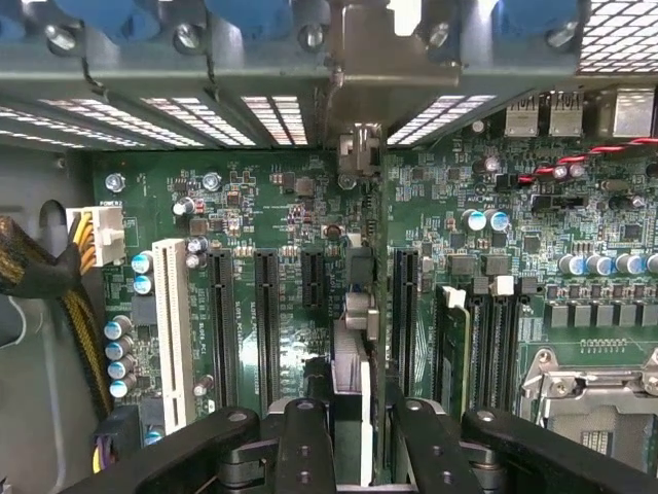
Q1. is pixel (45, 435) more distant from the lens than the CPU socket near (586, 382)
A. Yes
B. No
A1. B. No

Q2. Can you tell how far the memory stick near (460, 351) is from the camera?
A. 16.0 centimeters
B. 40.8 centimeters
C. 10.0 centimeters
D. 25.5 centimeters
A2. A. 16.0 centimeters

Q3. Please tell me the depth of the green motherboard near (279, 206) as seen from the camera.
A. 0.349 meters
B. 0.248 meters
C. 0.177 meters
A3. C. 0.177 meters

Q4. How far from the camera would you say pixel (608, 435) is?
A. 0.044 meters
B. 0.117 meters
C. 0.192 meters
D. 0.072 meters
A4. C. 0.192 meters

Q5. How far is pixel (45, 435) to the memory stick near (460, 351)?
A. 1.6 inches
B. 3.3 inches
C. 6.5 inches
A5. C. 6.5 inches

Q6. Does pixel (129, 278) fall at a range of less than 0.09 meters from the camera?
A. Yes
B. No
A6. B. No

